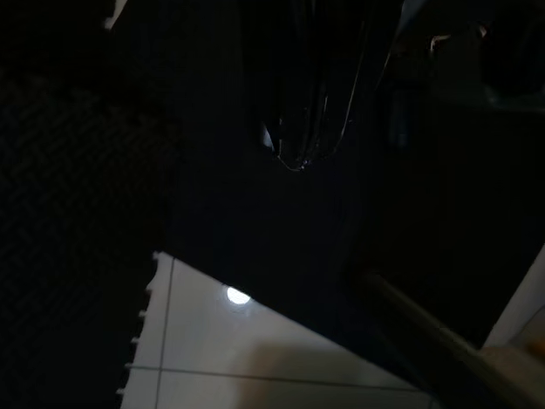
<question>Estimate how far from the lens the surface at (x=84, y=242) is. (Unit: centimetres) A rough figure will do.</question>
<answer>49 cm.</answer>
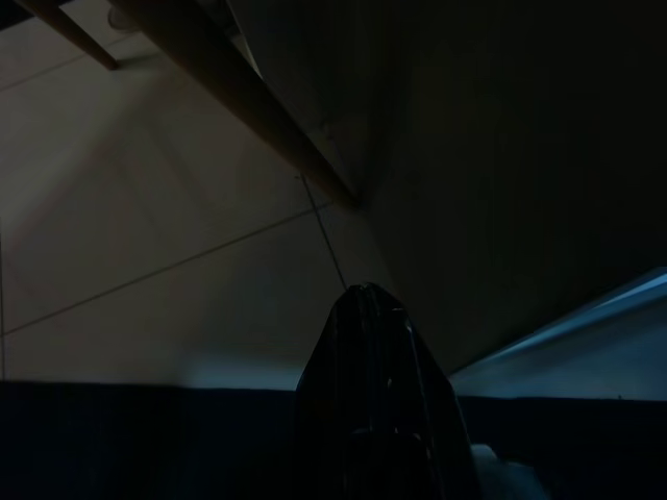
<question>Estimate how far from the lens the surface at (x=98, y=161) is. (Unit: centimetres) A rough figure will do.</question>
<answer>82 cm.</answer>
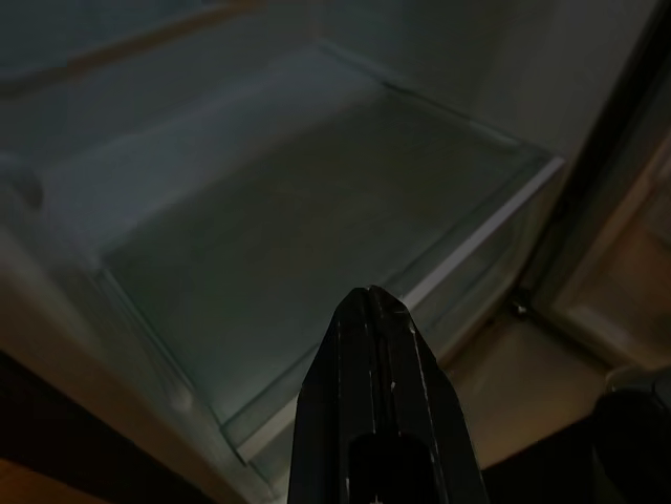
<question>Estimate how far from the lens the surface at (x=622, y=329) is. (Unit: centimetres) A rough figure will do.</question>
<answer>53 cm.</answer>
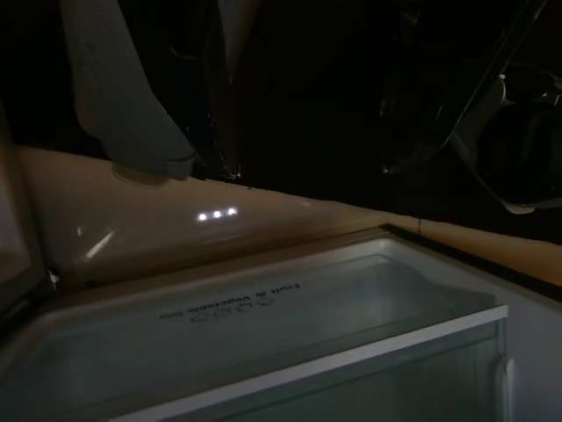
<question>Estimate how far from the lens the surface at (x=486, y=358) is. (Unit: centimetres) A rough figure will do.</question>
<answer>30 cm.</answer>
